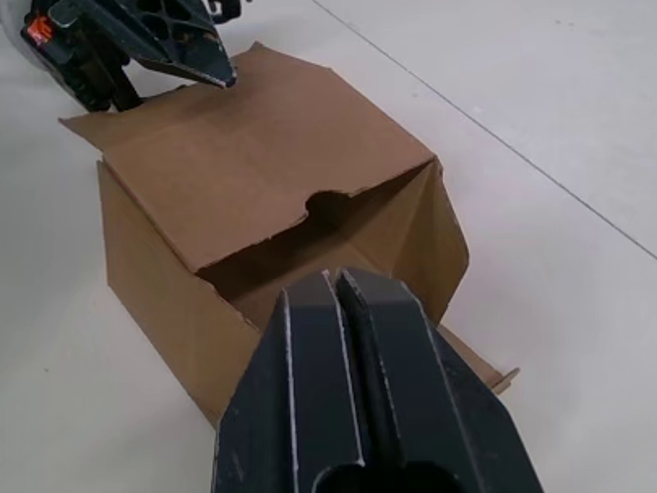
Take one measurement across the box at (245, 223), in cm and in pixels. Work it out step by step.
Actual size ≈ 13.6 cm
Edges: (110, 285), (420, 144)
Size in pixels = sqrt((420 - 110)^2 + (285 - 144)^2) = 341 px
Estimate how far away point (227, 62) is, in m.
0.225
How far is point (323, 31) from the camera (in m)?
0.428
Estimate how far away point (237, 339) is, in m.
0.195
